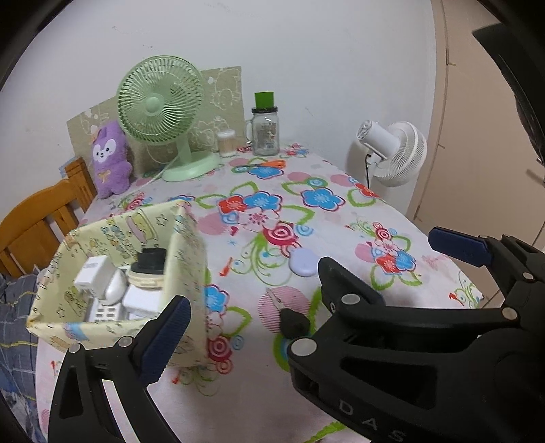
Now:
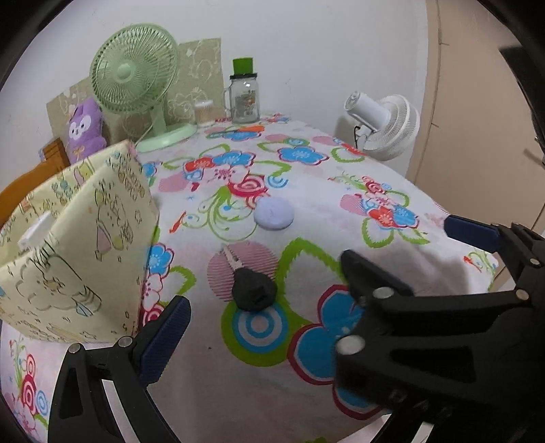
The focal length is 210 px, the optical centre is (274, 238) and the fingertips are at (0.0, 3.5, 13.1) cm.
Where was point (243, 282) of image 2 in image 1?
[286, 319]
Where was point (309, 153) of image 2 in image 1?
[328, 197]
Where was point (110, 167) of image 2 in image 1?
[180, 234]
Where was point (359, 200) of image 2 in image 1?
[369, 248]
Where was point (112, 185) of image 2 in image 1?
[185, 250]
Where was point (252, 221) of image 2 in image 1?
[288, 268]
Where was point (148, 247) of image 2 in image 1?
[204, 288]
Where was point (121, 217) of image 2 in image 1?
[193, 274]
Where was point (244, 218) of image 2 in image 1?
[281, 265]
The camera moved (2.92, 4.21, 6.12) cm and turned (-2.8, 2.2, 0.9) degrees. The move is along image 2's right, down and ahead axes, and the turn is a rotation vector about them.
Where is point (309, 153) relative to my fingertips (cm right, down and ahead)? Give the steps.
Same point in image 1: (328, 197)
Lens distortion: too large to triangulate
Depth ~ 32.6 cm
Right of the camera ~ 5.8 cm
Down from the camera ~ -14.1 cm
From the fingertips = (right, down, depth) - fingertips = (5.8, -14.1, 32.6) - (0.0, 3.5, 13.1) = (5.8, -17.6, 19.5) cm
Is that point where the fingertips would close? no
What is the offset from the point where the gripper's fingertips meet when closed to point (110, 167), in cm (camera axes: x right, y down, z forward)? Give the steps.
Same point in image 1: (180, 234)
Lens distortion: too large to triangulate
Depth ~ 11.3 cm
Right of the camera ~ -12.2 cm
Down from the camera ~ -5.3 cm
From the fingertips = (right, down, depth) - fingertips = (-12.2, -5.3, 11.3) - (0.0, 3.5, 13.1) = (-12.2, -8.8, -1.8) cm
Is that point where the fingertips would close? no
